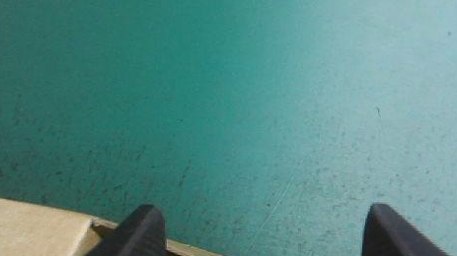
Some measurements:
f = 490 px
<question>Alignment to the box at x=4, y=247, two components please: lateral and vertical.</question>
<answer>11.9 centimeters to the left, then 6.8 centimeters down</answer>
<question>How far is it, along the gripper's heading, from the fingertips to the box?</question>
<answer>9.0 centimeters</answer>
